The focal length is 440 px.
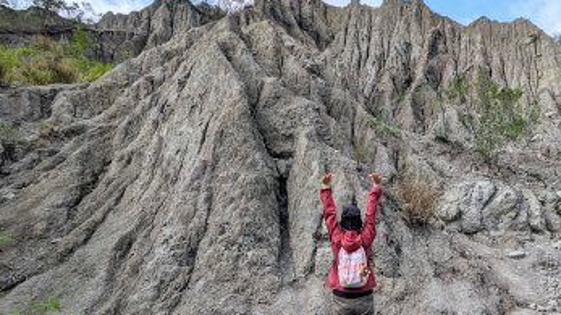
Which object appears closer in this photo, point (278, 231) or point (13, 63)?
point (278, 231)

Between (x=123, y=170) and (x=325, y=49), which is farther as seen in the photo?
(x=325, y=49)

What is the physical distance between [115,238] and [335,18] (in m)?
17.9

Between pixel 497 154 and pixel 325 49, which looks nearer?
pixel 497 154

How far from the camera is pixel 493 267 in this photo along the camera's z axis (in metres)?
6.55

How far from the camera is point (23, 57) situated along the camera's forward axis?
52.6ft

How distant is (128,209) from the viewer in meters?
7.48

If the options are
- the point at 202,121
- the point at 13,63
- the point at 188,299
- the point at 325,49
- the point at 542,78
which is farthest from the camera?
the point at 325,49

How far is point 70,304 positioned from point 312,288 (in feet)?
10.2

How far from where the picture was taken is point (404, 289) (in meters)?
5.88

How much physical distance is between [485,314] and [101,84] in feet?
30.7

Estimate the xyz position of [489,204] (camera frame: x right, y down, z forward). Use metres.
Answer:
(4.03, 0.91, 7.94)

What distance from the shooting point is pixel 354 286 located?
4045mm

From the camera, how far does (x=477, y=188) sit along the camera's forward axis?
27.0 feet

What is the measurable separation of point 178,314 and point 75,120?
593cm

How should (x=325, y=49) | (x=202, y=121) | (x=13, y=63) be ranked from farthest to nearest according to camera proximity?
(x=325, y=49) → (x=13, y=63) → (x=202, y=121)

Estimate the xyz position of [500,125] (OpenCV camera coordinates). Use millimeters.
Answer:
(6114, -904, 11381)

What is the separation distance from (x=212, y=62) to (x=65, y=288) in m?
4.77

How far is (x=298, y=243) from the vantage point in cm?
668

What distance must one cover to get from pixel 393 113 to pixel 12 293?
552 inches

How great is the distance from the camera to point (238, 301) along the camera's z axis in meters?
6.07

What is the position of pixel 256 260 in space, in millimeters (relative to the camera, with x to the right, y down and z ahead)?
(-297, 1463, 6408)

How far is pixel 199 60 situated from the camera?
377 inches
